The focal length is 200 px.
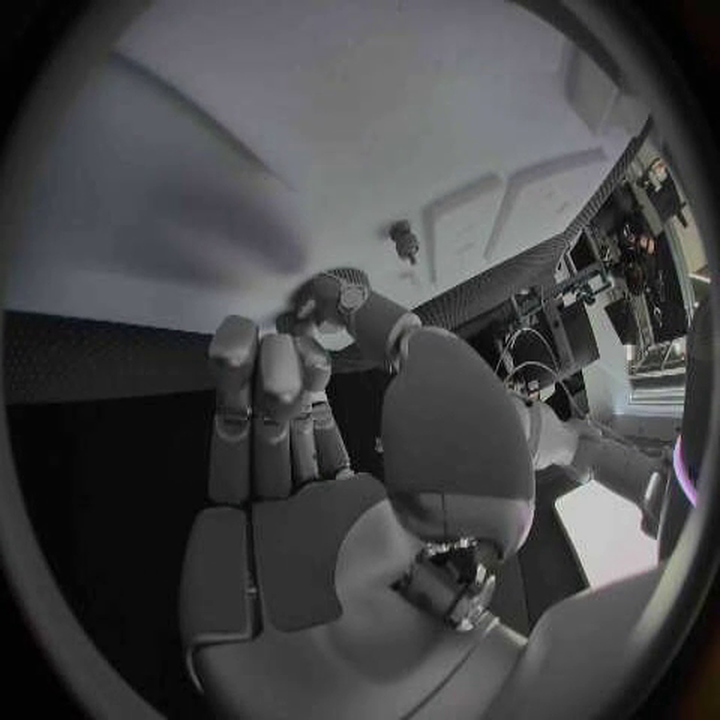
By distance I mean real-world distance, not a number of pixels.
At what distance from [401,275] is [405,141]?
4.36 inches

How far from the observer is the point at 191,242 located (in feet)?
0.208

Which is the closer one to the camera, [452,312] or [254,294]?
[254,294]

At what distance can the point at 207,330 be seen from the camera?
124mm

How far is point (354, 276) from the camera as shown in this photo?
0.134 metres

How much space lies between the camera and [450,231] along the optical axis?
0.118 metres

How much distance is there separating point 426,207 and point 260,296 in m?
0.111

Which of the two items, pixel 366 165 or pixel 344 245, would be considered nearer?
pixel 366 165

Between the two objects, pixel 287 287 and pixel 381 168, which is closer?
pixel 381 168

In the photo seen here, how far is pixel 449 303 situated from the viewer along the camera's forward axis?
32.5cm

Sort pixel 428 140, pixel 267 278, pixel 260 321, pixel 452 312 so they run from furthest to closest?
pixel 452 312 → pixel 260 321 → pixel 267 278 → pixel 428 140

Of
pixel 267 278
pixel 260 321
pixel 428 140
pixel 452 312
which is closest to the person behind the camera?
pixel 428 140

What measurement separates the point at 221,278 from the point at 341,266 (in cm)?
7.4

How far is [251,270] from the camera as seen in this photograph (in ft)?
0.317

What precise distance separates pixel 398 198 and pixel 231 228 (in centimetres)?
8.0

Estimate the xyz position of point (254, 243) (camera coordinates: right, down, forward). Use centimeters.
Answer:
(-4.7, -4.4, 8.3)

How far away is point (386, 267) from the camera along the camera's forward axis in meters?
0.150

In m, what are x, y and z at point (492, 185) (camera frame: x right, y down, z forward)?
(0.082, -0.082, 0.085)

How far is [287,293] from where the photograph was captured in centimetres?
13.0

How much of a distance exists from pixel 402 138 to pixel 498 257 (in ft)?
0.679

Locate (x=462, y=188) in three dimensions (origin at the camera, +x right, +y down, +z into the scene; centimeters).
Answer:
(6.2, -7.8, 9.0)

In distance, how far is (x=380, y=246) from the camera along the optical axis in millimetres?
123

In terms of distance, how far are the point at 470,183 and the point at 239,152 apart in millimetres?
114
